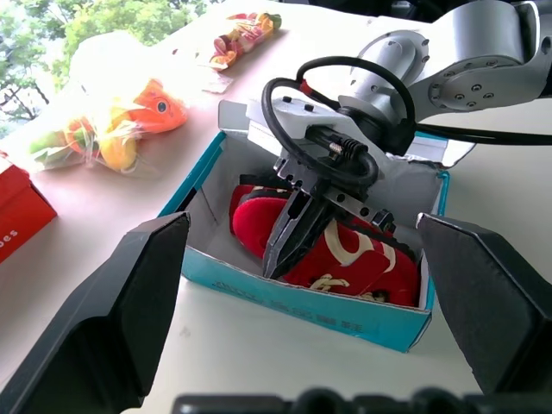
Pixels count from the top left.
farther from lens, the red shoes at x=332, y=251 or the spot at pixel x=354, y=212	the red shoes at x=332, y=251
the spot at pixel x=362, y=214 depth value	8.7 inches
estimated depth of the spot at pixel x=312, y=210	9.1 inches
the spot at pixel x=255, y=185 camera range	13.1 inches
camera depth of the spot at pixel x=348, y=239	10.5 inches
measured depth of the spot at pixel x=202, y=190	12.6 inches
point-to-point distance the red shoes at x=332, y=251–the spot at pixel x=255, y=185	4.3 inches
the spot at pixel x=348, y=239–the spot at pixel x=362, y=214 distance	1.9 inches
